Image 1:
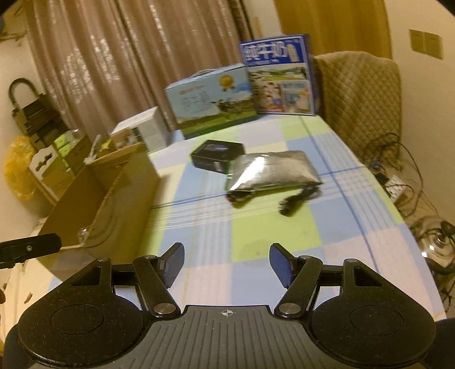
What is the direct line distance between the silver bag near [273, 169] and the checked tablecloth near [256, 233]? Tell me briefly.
Approximately 0.136m.

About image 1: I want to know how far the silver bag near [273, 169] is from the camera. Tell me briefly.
The silver bag near [273, 169] sits about 0.420m away.

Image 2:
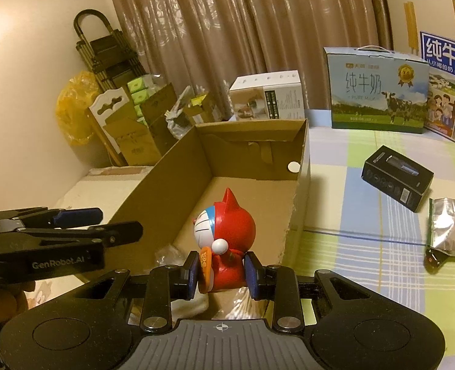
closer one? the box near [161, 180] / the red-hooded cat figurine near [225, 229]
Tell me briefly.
The red-hooded cat figurine is nearer.

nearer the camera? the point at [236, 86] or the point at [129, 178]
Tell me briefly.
The point at [236, 86] is the nearer one.

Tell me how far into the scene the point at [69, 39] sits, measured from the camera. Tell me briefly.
The point at [69, 39] sits about 1.122m away.

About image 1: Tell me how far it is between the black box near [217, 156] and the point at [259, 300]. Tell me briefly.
Best guess: 0.350m.

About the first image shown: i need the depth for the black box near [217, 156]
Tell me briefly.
About 0.516m.

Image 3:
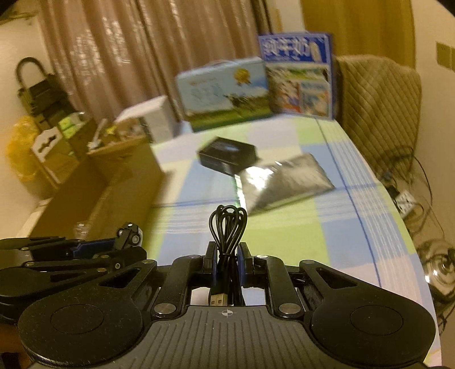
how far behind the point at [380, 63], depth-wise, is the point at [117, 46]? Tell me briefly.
By about 0.690m.

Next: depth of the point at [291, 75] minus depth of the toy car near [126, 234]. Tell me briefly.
0.376m farther.

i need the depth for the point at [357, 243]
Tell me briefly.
0.298m from the camera.

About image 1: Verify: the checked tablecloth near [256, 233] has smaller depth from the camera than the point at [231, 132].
yep

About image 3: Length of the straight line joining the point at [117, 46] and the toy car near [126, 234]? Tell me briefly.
Roughly 1.748m in a straight line.

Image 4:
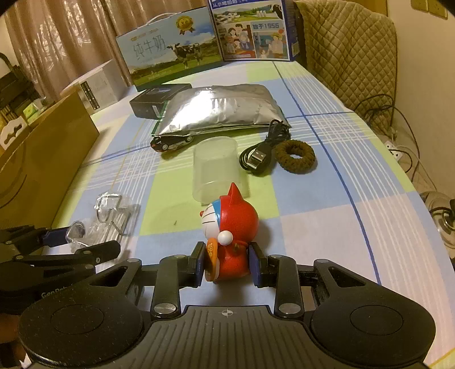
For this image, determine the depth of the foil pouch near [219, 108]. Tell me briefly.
That's 0.282m.

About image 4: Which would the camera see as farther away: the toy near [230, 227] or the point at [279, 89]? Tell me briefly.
The point at [279, 89].

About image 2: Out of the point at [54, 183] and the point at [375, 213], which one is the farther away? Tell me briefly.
The point at [54, 183], by depth.

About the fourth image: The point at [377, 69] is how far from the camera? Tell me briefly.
The point at [377, 69] sits about 0.525m away.

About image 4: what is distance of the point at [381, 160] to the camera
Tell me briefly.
Approximately 0.211m.

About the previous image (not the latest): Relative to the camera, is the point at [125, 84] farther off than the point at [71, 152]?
yep

